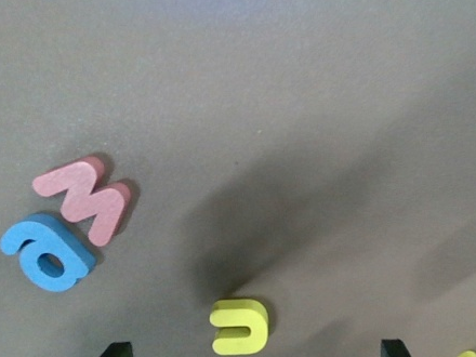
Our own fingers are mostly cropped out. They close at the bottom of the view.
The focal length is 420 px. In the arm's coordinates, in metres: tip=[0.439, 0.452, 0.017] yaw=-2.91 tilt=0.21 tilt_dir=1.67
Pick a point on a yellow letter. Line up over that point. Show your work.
Yellow letter: at (238, 326)
Where the gripper would land: (261, 324)
Offset right in the image: about -0.011 m
Offset up in the image: about -0.006 m
Image right, in the arm's axes = (cos(yaw), sin(yaw)) = (cos(-2.91), sin(-2.91)) = (-0.973, -0.230)
Image up, in the arm's axes = (-sin(yaw), cos(yaw)) = (0.230, -0.973)
Move = offset right * image right + offset up * image up = -0.011 * (-0.973, -0.230) + (-0.006) * (0.230, -0.973) = (0.009, 0.008) m
New position = tip + move = (0.439, 0.452) + (0.009, 0.008) = (0.448, 0.460) m
Length of the move = sqrt(0.009^2 + 0.008^2) = 0.012 m
Lined up before moving (within 0.02 m)? 0.012 < 0.02, so yes
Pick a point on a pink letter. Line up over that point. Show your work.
Pink letter: at (83, 198)
Where the gripper would land: (261, 324)
Offset right in the image: about -0.067 m
Offset up in the image: about 0.057 m
Image right, in the arm's axes = (cos(yaw), sin(yaw)) = (cos(-2.91), sin(-2.91)) = (-0.973, -0.230)
Image up, in the arm's axes = (-sin(yaw), cos(yaw)) = (0.230, -0.973)
Move = offset right * image right + offset up * image up = -0.067 * (-0.973, -0.230) + 0.057 * (0.230, -0.973) = (0.078, -0.040) m
New position = tip + move = (0.439, 0.452) + (0.078, -0.040) = (0.517, 0.412) m
Length of the move = sqrt(0.078^2 + (-0.040)^2) = 0.088 m
Lined up before moving (within 0.02 m)? 0.088 >= 0.02, so no
